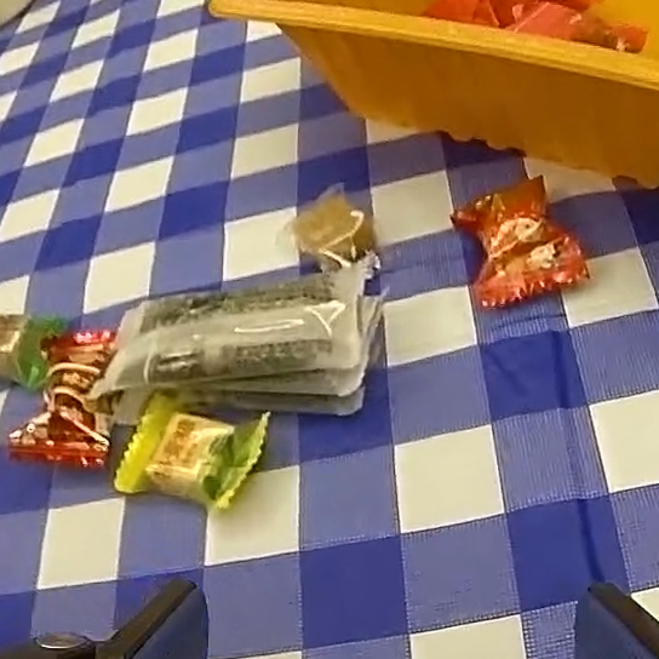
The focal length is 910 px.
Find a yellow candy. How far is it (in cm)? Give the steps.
Pixel: (192, 451)
Endpoints: (181, 499), (197, 415)
Span in the image = sqrt((197 - 181)^2 + (499 - 415)^2) = 86 px
Actual span ≈ 2.5 cm
Depth = focal length * actual span / span in the image = 910 * 2.5 / 86 = 26.5 cm
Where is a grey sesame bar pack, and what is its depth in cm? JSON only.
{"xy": [250, 339], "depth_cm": 26.0}
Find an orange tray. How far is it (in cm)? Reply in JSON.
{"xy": [637, 152], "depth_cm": 27.5}
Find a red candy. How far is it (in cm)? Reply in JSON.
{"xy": [522, 248], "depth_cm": 26.8}
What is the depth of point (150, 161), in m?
0.37
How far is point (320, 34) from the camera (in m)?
0.30
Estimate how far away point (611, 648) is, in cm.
10.9
